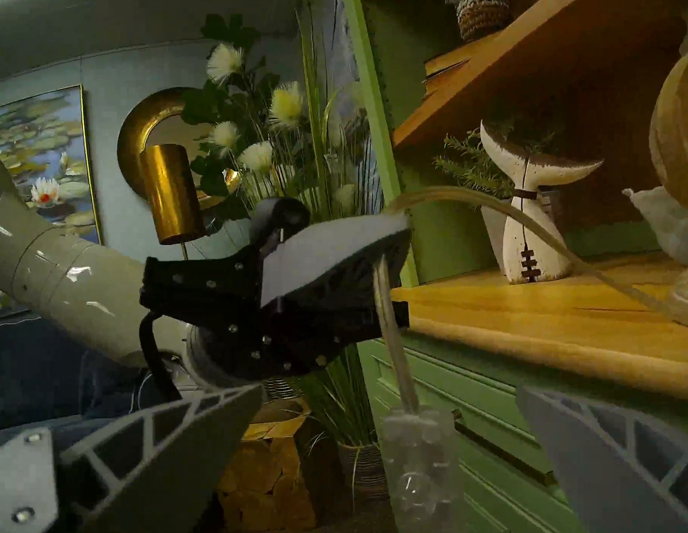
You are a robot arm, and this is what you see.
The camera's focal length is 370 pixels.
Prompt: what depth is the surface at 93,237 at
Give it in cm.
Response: 207.5cm.

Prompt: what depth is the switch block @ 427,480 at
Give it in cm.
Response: 11.7cm.

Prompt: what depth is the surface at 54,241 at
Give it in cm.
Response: 32.2cm.

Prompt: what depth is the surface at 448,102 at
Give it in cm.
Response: 57.0cm.

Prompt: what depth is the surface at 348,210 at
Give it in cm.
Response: 124.3cm.

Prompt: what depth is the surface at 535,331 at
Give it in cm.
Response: 24.8cm.

